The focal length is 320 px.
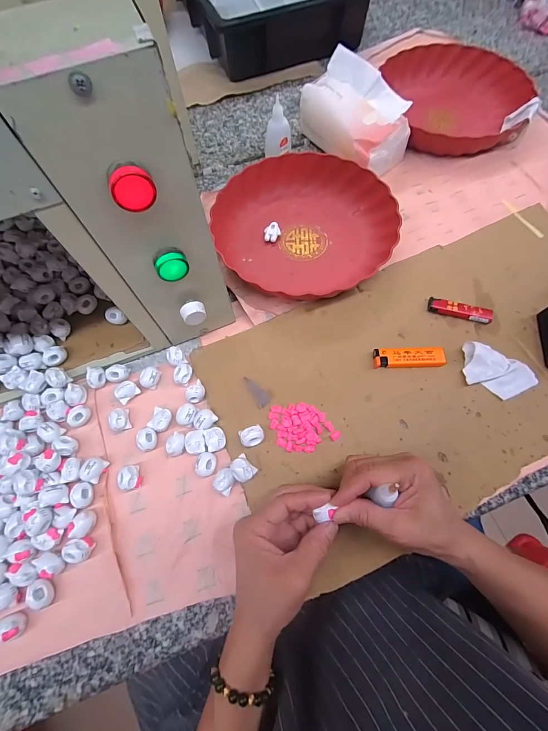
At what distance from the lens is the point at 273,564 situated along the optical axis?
252mm

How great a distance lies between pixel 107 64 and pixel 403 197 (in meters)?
0.449

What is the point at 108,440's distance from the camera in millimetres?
365

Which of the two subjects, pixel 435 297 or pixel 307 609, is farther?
pixel 435 297

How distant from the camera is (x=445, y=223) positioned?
18.47 inches

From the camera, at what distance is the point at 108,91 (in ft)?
0.557

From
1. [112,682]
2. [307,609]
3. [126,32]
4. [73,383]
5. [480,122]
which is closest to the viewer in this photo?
[126,32]

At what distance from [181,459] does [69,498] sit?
0.371 ft

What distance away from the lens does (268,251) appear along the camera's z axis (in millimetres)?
461

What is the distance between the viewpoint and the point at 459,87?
1.919ft

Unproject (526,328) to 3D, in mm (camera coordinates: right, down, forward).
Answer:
(316, -46, 401)

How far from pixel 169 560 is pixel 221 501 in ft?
0.237

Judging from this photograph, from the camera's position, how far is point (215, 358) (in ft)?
1.286

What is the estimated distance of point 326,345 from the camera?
397 mm

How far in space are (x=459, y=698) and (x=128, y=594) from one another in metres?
0.280

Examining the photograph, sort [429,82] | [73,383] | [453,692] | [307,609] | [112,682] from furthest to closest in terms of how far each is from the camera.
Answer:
[429,82], [73,383], [307,609], [112,682], [453,692]

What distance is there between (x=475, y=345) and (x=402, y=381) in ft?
0.294

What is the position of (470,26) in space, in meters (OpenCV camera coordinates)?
(0.416, -0.718, 0.678)

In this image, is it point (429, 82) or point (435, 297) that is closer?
point (435, 297)

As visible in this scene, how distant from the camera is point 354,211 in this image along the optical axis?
0.479 metres

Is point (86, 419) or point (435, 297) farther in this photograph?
point (435, 297)

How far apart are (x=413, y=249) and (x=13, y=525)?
57.3 centimetres

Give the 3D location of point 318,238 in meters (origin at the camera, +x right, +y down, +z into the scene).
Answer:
(0.065, -0.186, 0.467)
